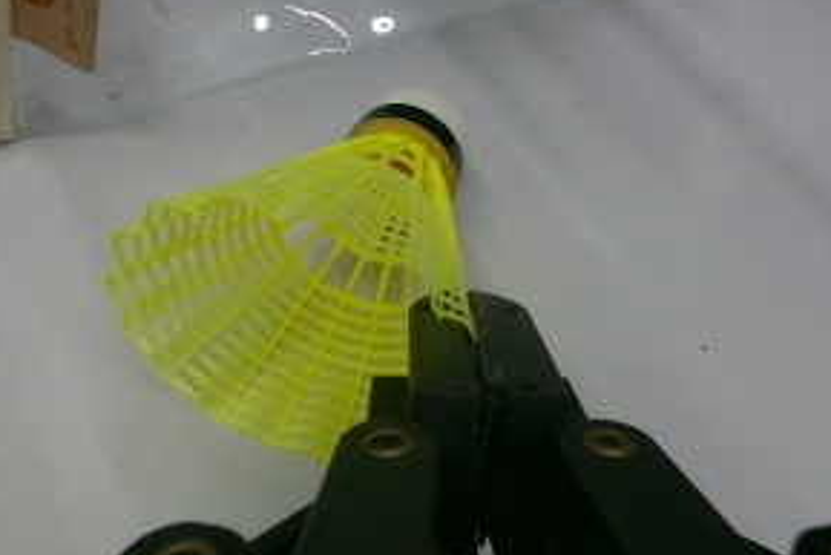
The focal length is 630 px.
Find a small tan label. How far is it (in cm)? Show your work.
Location: (67, 7)
Opposite edges: (12, 17), (96, 17)
Size in pixels = 96 - 12 = 84 px
Actual size: about 1.8 cm
Distance from the camera = focal length * actual size / size in pixels = 630 * 1.8 / 84 = 13.5 cm
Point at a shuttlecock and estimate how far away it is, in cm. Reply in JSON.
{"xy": [277, 265], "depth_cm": 10.9}
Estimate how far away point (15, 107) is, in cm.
14.3
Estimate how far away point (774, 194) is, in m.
0.168
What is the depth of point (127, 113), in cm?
15.6
